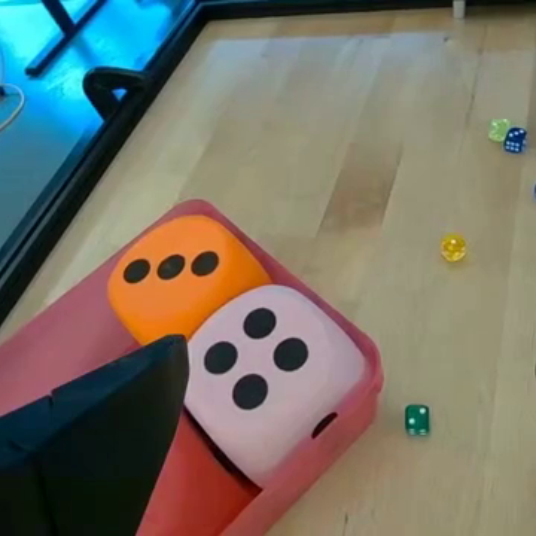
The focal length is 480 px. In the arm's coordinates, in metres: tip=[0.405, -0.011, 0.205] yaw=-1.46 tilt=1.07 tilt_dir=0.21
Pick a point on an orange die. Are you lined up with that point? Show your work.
Orange die: pixel (186, 274)
Where the gripper would land if it went straight down: below the image
Gap right in the image: about -0.106 m
Gap up in the image: about 0.127 m
Image right, in the arm's axes = (cos(yaw), sin(yaw)) = (cos(-1.46), sin(-1.46)) = (0.111, -0.994)
Image up, in the arm's axes = (-sin(yaw), cos(yaw)) = (0.994, 0.111)
Move = gap right * image right + gap up * image up = -0.106 * (0.111, -0.994) + 0.127 * (0.994, 0.111) = (0.114, 0.119) m
Goal = tip + move = (0.405, -0.011) + (0.114, 0.119) = (0.519, 0.108) m
Length of the move = sqrt(0.114^2 + 0.119^2) = 0.165 m
Lined up (within 0.02 m)? 0.165 >= 0.02, so no
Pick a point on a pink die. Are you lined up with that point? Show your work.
Pink die: pixel (265, 365)
Where the gripper would land if it went straight down: below the image
Gap right in the image: about -0.054 m
Gap up in the image: about 0.064 m
Image right, in the arm's axes = (cos(yaw), sin(yaw)) = (cos(-1.46), sin(-1.46)) = (0.111, -0.994)
Image up, in the arm's axes = (-sin(yaw), cos(yaw)) = (0.994, 0.111)
Move = gap right * image right + gap up * image up = -0.054 * (0.111, -0.994) + 0.064 * (0.994, 0.111) = (0.058, 0.061) m
Goal = tip + move = (0.405, -0.011) + (0.058, 0.061) = (0.463, 0.050) m
Length of the move = sqrt(0.058^2 + 0.061^2) = 0.084 m
Lined up (within 0.02 m)? 0.084 >= 0.02, so no
